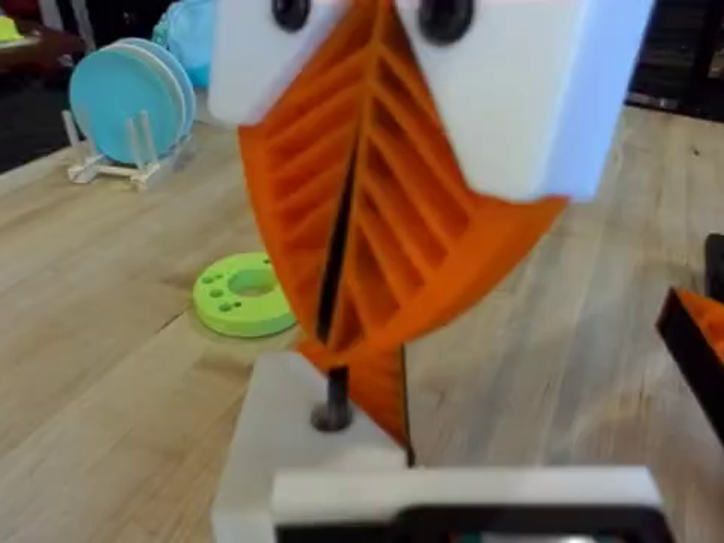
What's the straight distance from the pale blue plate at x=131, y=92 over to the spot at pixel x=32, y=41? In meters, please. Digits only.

1.138

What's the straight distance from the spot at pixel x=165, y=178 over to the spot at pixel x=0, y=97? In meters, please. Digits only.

3.058

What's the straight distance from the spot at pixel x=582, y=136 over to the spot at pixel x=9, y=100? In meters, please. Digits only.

3.560

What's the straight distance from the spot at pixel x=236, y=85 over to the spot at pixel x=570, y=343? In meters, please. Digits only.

0.347

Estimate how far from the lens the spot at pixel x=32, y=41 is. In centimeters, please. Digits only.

147.7

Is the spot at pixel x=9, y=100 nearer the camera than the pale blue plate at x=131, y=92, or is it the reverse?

pale blue plate at x=131, y=92

